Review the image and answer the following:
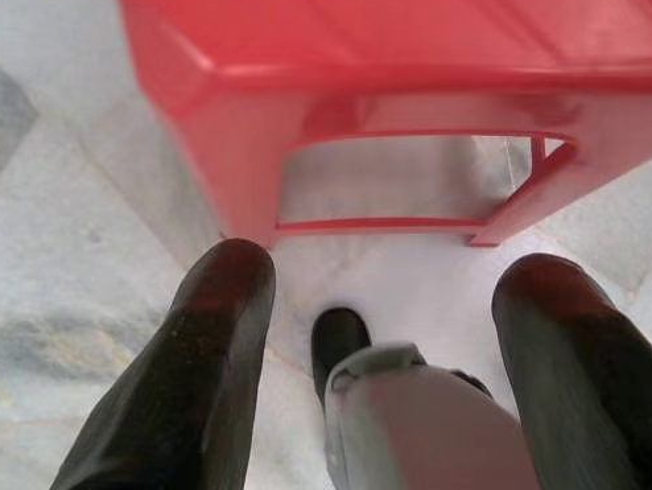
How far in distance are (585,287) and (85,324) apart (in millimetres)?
623

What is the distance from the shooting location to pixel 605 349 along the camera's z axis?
68 mm

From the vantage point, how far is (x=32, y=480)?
0.611 meters

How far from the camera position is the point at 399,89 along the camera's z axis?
19.8cm

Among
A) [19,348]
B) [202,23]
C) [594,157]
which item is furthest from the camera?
[19,348]

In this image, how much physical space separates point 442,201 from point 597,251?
0.204 metres

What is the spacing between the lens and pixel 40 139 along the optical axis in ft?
2.052

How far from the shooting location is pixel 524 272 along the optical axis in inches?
3.97

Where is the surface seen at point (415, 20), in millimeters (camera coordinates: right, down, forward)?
(33, -83, 199)

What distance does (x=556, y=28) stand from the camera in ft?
0.659

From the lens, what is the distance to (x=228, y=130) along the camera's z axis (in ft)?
0.759

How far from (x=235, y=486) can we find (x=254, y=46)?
0.163 meters

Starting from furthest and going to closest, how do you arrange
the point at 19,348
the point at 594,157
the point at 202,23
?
the point at 19,348 → the point at 594,157 → the point at 202,23

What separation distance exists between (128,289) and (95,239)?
6.8cm

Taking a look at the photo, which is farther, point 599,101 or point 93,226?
point 93,226

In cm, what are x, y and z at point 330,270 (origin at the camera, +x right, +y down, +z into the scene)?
(0.6, 3.0, 62.4)

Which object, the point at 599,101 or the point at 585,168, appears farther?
the point at 585,168

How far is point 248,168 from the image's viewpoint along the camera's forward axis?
0.289m

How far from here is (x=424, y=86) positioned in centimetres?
19.8

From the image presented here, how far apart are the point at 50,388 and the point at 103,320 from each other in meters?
0.098

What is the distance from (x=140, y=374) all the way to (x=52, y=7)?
27.68 inches

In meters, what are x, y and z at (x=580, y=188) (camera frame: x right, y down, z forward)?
(0.170, -0.038, 0.350)

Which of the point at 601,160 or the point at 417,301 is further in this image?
the point at 417,301
